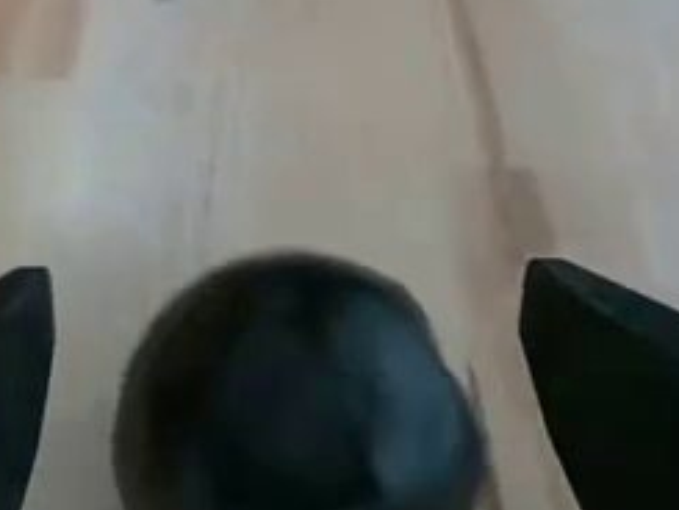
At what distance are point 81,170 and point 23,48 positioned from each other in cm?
4.1

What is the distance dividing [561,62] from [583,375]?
0.518ft

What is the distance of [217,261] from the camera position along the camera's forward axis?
187mm

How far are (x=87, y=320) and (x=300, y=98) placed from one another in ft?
0.253

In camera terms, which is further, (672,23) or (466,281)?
(672,23)

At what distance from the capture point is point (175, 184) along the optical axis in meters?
0.196

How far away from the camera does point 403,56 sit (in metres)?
0.231

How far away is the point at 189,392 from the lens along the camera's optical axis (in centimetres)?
12.6

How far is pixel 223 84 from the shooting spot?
0.705 ft

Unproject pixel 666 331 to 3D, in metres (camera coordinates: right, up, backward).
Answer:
(0.030, -0.007, -0.091)

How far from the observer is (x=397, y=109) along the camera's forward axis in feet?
0.722

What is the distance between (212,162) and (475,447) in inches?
3.68

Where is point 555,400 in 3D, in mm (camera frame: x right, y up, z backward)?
(23, -16, -105)

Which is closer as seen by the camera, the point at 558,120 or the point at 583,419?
the point at 583,419

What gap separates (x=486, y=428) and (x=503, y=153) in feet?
0.227

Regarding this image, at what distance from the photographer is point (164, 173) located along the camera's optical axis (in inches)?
7.76

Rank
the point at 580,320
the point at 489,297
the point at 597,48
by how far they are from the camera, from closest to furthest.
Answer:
the point at 580,320
the point at 489,297
the point at 597,48

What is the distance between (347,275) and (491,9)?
0.436 ft

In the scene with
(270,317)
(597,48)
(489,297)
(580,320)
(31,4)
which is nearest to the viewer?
(580,320)

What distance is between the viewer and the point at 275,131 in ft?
0.687

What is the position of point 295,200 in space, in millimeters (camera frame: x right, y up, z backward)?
(-10, 12, -200)

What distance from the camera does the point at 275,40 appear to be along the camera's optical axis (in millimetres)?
226

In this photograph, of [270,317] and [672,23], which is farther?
[672,23]
